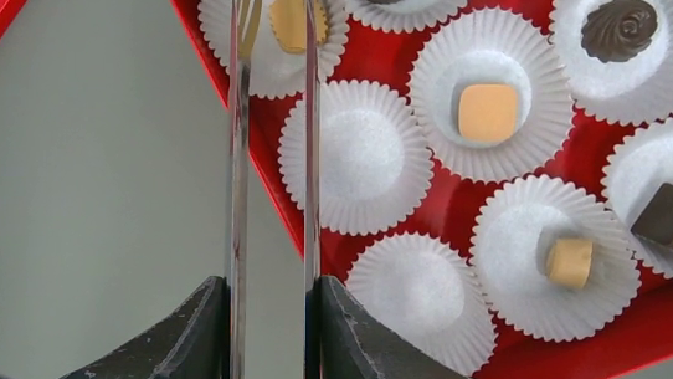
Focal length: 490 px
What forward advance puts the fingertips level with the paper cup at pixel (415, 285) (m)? 0.05
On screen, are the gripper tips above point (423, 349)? yes
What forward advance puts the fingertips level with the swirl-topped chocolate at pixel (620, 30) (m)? 0.12
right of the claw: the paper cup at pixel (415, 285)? yes
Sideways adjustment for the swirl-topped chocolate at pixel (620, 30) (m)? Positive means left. -0.15
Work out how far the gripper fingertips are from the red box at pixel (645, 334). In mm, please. 171
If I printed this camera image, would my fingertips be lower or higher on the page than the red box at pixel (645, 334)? higher
